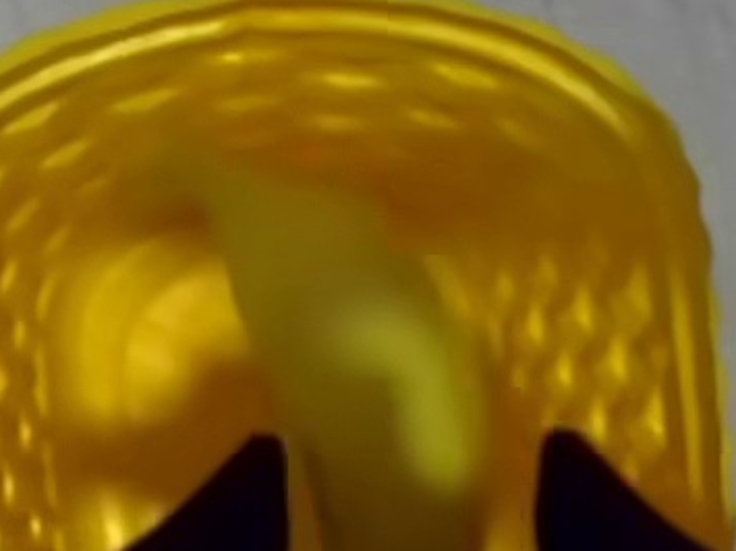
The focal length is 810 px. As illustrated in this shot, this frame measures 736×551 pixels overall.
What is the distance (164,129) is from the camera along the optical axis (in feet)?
0.640

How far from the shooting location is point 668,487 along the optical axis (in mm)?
172

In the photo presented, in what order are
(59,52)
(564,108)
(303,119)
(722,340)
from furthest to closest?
1. (722,340)
2. (303,119)
3. (564,108)
4. (59,52)

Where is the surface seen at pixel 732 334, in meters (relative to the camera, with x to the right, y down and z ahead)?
(0.130, 0.021, 0.268)

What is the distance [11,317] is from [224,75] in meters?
0.082

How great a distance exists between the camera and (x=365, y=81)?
19.0cm

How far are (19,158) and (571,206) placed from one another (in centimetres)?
13.3

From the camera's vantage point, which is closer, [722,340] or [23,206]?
[23,206]

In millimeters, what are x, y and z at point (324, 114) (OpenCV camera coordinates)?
(-11, -40, 199)

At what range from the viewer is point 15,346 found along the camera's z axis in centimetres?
19.5

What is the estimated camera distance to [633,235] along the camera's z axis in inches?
7.09

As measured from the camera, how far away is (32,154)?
6.95 inches

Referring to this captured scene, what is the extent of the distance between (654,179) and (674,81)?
133mm

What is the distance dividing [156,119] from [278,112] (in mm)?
31

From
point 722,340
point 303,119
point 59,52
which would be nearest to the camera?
point 59,52

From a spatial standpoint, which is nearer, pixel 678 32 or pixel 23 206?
pixel 23 206

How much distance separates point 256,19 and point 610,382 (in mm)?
121

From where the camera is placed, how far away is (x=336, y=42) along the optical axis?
17.7 cm

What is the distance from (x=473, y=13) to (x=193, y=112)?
72mm

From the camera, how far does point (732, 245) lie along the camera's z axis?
0.898 ft

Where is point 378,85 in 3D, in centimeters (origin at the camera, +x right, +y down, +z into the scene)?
(0.2, -4.6, 19.2)

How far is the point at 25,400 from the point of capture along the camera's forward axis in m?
0.197
